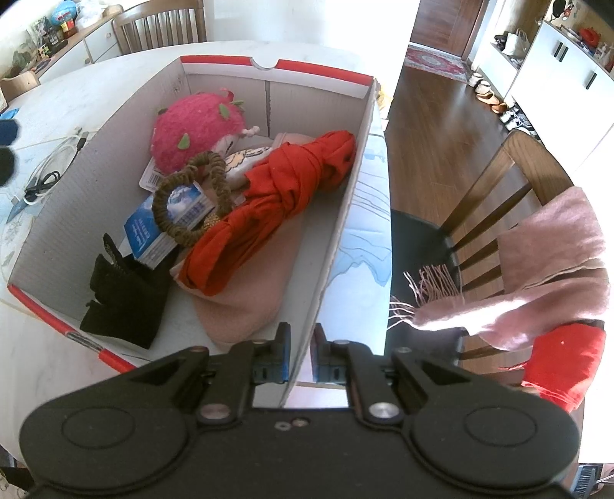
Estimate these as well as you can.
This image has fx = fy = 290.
farther item, the pink dragon-fruit plush at x=196, y=131 vs the spot at x=469, y=330 = The spot at x=469, y=330.
the black pouch at x=123, y=303 z-depth = 17.5 centimetres.
the blue packet at x=150, y=234 depth estimate = 19.8 centimetres.
point-to-point distance the pink dragon-fruit plush at x=196, y=131–the black pouch at x=123, y=303 = 15.8 centimetres.
the knotted red cloth at x=276, y=196 distance to camera = 19.6 centimetres.
the wooden chair at x=538, y=164 distance from viewpoint = 34.1 centimetres.
depth to the pink cloth at x=246, y=303 = 20.4 centimetres.
